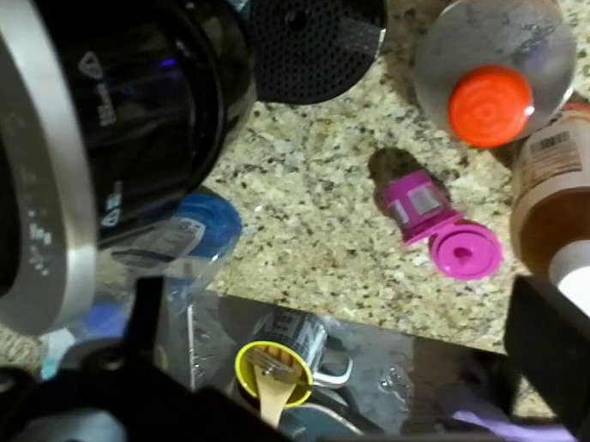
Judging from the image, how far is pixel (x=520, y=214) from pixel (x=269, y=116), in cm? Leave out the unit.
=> 24.3
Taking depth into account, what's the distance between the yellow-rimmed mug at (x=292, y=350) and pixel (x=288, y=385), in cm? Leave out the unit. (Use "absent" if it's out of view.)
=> 5.1
